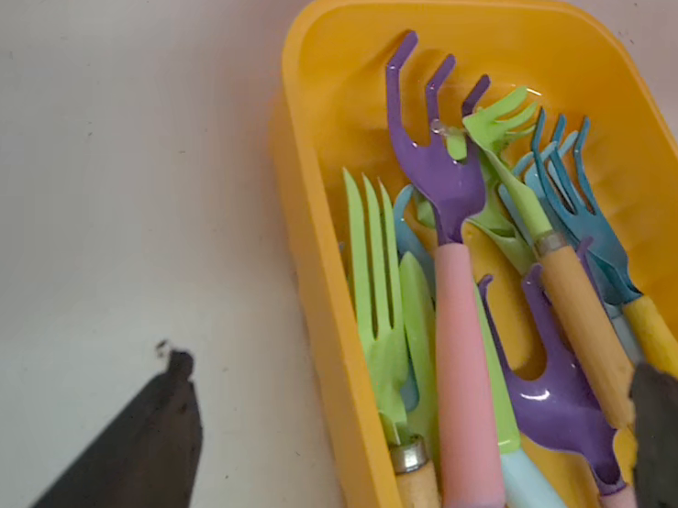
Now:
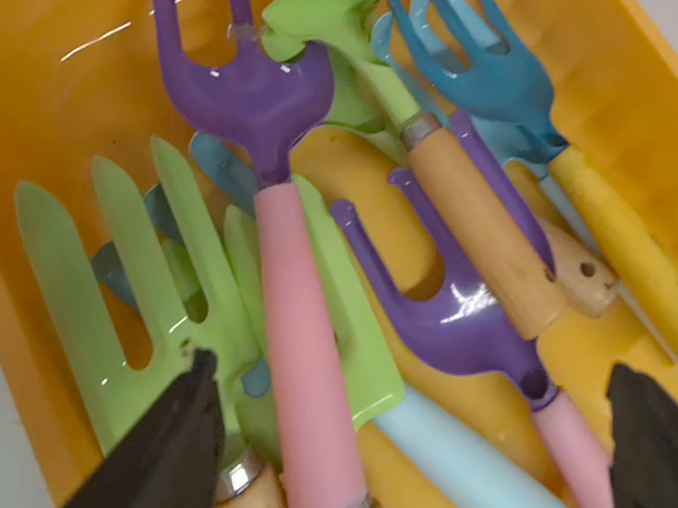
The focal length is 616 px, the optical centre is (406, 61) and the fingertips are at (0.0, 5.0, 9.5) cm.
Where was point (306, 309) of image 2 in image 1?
[474, 343]
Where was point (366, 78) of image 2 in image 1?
[511, 193]
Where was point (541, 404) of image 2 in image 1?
[612, 490]
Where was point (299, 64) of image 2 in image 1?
[464, 166]
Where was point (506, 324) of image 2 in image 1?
[592, 414]
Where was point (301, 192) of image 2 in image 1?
[468, 256]
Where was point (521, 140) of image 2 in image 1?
[606, 281]
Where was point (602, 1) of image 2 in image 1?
out of view
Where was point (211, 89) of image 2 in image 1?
[415, 158]
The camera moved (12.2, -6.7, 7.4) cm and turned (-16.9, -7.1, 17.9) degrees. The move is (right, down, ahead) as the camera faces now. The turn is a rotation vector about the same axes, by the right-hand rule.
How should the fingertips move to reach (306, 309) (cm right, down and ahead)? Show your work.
Match in image 1: (474, 343)
Lens distortion: small
Without the rotation = (474, 343) rotated by (16.9, 7.1, -17.9) degrees = (596, 108)
Parallax in x = 596 - 306 = 290 px
Pixels from centre = 596 - 406 = 190 px
Depth = (focal length · move right - pixels from centre · move ahead) / parallax = (616 · 12.2 - 190 · 7.4) / 290 = (7515.2 - 1406) / 290 = 6109.2 / 290 = 21.1 cm
Right of the camera ≈ -3.4 cm
Down from the camera ≈ 8.0 cm
From the fingertips = (right, down, depth) - fingertips = (-3.4, 8.0, 21.1) - (0.0, 5.0, 9.5) = (-3.4, 3.0, 11.6) cm
If I closed now, would that point be between the fingertips? no
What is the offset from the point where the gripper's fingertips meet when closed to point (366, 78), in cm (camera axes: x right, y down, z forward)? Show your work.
Match in image 1: (511, 193)
Lens distortion: small
Without the rotation = (511, 193) rotated by (16.9, 7.1, -17.9) degrees = (597, -38)
Parallax in x = 597 - 366 = 231 px
Pixels from centre = 597 - 406 = 191 px
Depth = (focal length · move right - pixels from centre · move ahead) / parallax = (616 · 12.2 - 191 · 7.4) / 231 = (7515.2 - 1413.4) / 231 = 6101.8 / 231 = 26.4 cm
Right of the camera = (x - centre x) · depth / focal length = (366 - 406) · 26.4 / 616 = -1.7 cm
Down from the camera = (y - centre y) · depth / focal length = (78 - 61) · 26.4 / 616 = 0.7 cm
From the fingertips = (right, down, depth) - fingertips = (-1.7, 0.7, 26.4) - (0.0, 5.0, 9.5) = (-1.7, -4.3, 16.9) cm
If I closed now, would that point be between the fingertips? no
